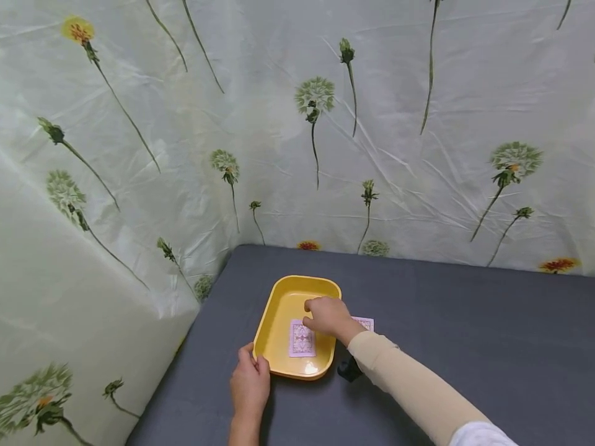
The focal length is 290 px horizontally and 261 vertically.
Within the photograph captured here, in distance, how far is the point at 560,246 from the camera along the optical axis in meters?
0.655

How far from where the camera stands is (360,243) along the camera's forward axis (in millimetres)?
816

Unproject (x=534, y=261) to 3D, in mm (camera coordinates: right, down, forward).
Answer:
(569, 102, 703)

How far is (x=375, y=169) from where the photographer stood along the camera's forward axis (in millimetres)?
646

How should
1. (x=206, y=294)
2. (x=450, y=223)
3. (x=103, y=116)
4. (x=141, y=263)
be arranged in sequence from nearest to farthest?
(x=103, y=116)
(x=141, y=263)
(x=450, y=223)
(x=206, y=294)

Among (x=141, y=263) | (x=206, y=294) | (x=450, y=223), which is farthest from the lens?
(x=206, y=294)

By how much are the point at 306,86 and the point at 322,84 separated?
0.033 m

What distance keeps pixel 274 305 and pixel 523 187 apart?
1.995ft

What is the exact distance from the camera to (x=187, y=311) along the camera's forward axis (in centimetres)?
67.3

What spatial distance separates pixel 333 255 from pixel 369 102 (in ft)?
1.522

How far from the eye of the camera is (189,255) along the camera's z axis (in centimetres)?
73.5

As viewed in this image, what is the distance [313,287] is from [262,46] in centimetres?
56.4

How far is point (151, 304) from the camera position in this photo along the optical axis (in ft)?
1.721

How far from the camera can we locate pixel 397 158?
612 mm

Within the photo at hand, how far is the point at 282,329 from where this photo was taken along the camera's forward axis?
0.668 m

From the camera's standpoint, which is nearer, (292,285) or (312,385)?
(312,385)

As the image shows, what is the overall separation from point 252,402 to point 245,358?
0.261ft

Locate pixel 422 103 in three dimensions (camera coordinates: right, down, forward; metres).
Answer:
(0.226, -0.241, 0.529)

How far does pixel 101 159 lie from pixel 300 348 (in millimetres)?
553

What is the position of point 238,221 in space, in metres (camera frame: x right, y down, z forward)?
(-0.171, -0.005, 0.837)

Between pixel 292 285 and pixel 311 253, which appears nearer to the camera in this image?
pixel 292 285

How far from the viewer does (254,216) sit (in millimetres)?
823
